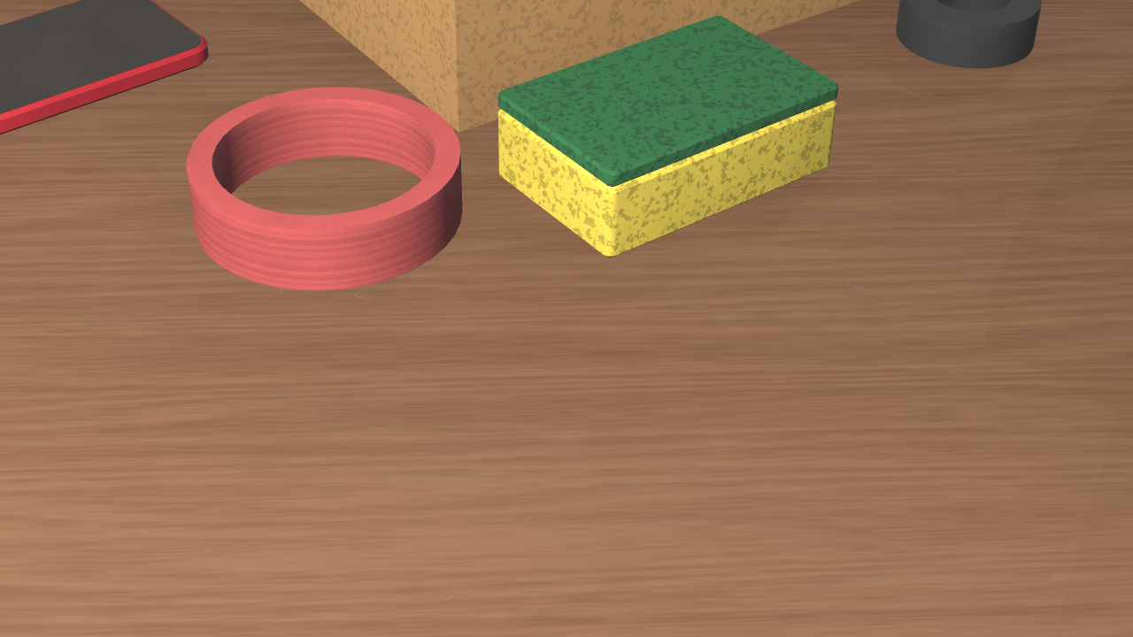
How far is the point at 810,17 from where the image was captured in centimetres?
73.7

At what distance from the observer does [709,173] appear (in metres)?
0.601

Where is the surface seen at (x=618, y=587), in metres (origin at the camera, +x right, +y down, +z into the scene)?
(0.014, 0.072, 0.471)

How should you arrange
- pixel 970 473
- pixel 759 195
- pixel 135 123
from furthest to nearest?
1. pixel 135 123
2. pixel 759 195
3. pixel 970 473

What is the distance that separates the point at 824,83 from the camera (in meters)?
0.620

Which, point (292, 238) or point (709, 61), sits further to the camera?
point (709, 61)

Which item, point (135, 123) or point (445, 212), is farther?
point (135, 123)

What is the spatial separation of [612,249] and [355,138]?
0.372ft

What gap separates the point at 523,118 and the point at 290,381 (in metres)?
0.130

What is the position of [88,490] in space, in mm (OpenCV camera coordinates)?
(-136, 49, 500)

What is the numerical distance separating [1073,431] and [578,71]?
21.6 cm

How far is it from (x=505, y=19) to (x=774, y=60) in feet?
0.326

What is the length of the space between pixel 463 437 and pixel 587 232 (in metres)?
0.107

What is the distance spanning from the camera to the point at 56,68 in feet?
2.228

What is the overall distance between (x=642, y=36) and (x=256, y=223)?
0.640ft

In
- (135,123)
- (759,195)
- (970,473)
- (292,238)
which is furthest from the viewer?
(135,123)

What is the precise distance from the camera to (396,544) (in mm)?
483

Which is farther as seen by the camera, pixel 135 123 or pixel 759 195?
pixel 135 123

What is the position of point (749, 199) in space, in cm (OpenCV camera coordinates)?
(6.5, -4.2, 62.1)

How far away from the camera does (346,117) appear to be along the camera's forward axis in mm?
635

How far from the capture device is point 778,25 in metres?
0.729

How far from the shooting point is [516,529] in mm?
489

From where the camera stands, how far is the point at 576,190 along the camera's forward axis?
0.592 meters
